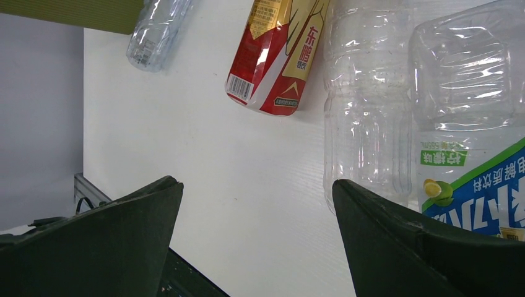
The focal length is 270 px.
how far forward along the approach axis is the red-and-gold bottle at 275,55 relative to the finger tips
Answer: Around 12.2 centimetres.
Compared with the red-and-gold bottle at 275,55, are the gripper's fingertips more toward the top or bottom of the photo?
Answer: Bottom.
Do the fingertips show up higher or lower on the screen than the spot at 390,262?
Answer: Higher.
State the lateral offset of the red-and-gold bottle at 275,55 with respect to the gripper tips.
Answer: 1.5 centimetres to the right.
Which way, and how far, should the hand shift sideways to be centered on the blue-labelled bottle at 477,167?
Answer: 11.9 centimetres to the right.
